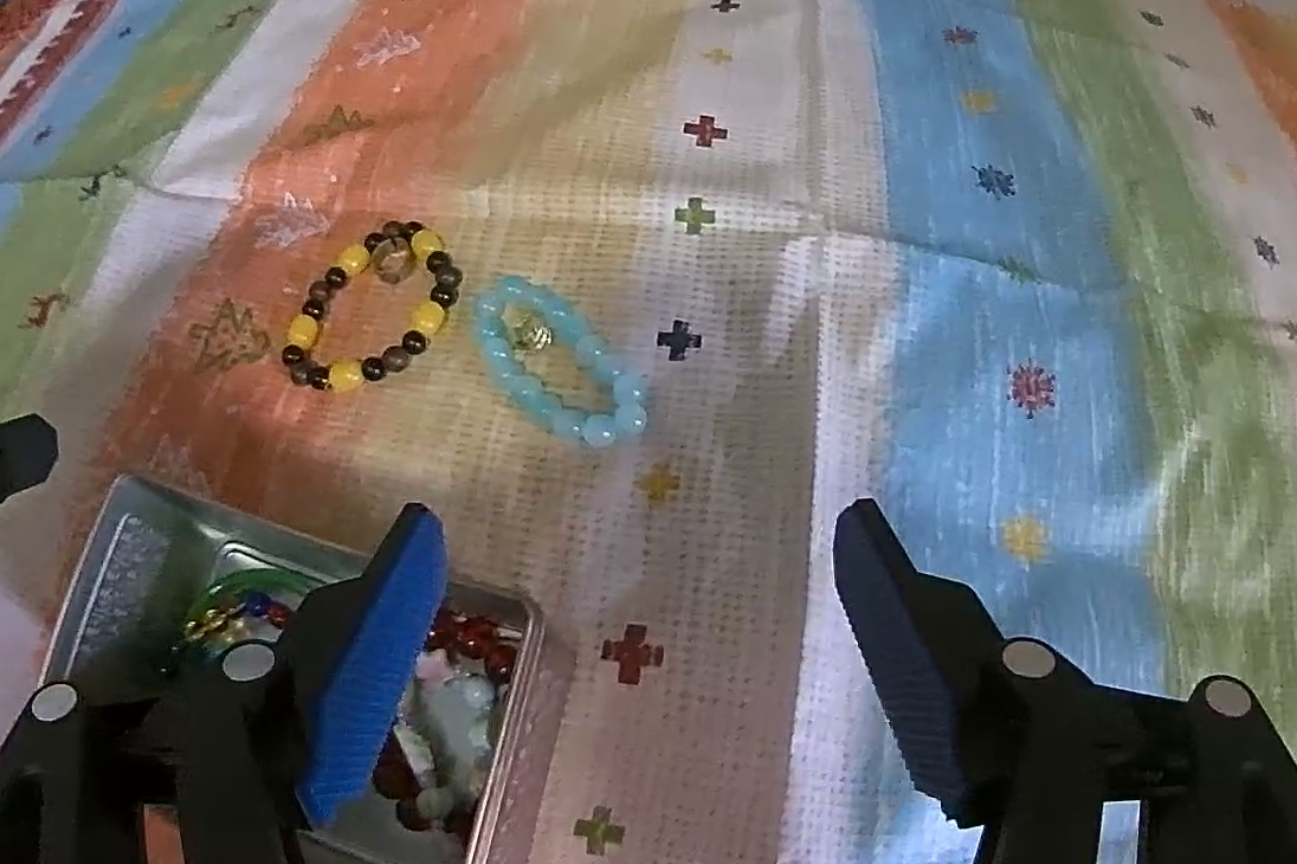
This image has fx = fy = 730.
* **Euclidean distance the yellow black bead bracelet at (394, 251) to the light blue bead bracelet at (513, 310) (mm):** 66
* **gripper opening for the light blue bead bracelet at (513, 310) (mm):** 40
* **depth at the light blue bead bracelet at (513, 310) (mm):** 280
